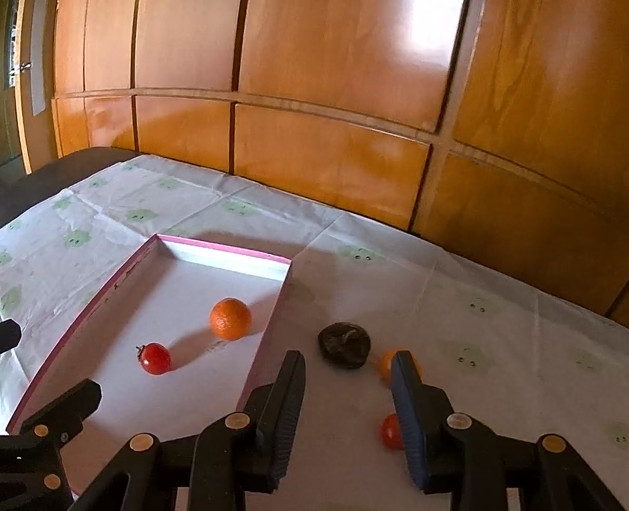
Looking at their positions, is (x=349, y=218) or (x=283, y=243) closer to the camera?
(x=283, y=243)

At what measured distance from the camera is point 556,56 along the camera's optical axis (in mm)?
263

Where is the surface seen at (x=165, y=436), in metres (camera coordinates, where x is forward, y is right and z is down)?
(0.204, -0.121, 0.137)

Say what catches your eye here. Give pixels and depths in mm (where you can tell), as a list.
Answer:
- smaller orange fruit [387, 362]
- dark wrinkled round fruit [344, 338]: 281 mm

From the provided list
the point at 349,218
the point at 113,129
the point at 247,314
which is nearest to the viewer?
the point at 247,314

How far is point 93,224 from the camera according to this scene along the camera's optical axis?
0.441 metres

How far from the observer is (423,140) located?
42.6cm

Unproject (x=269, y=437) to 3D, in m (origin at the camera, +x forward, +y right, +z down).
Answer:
(0.071, -0.012, 0.045)

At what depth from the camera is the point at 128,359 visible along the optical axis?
0.837 feet

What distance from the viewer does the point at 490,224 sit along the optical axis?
427mm

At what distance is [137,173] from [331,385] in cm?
59.5

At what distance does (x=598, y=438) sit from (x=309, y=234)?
459 mm

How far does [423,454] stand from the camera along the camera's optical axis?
6.3 cm

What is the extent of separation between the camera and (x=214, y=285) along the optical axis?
0.348 metres

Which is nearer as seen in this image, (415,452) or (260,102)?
(415,452)

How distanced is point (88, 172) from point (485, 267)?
2.801 feet

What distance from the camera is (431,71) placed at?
14.46 inches

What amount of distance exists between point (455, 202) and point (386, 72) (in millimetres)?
216
